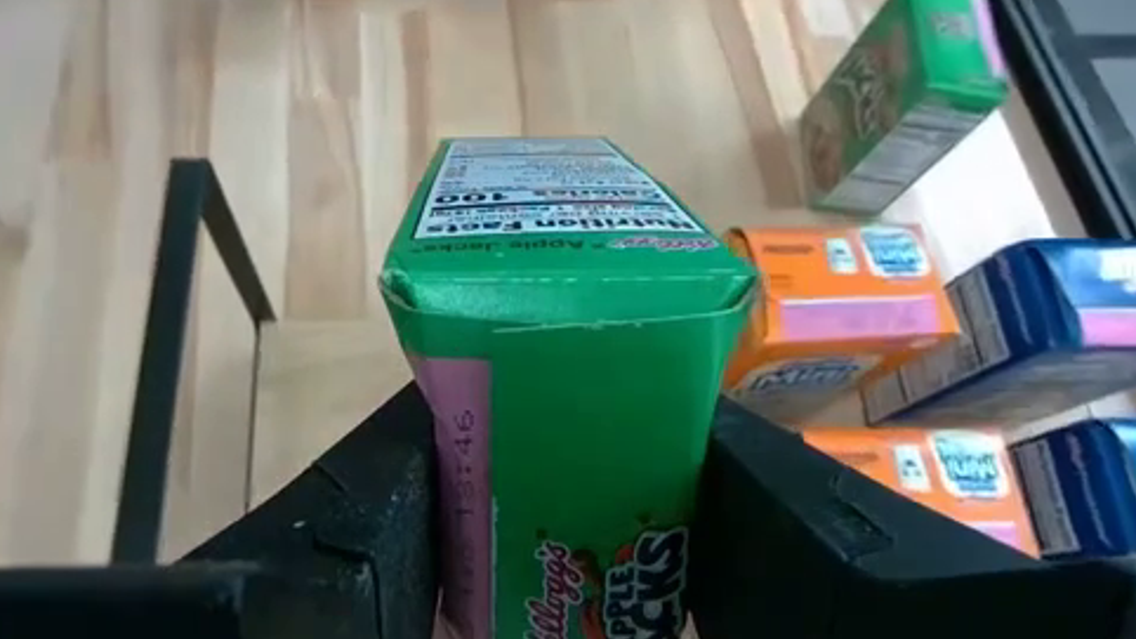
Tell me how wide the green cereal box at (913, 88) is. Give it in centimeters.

7.9 cm.

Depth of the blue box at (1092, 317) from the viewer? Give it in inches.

10.0 in.

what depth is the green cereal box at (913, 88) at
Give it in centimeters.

37.1 cm.

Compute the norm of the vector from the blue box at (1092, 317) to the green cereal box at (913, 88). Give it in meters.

0.158 m.

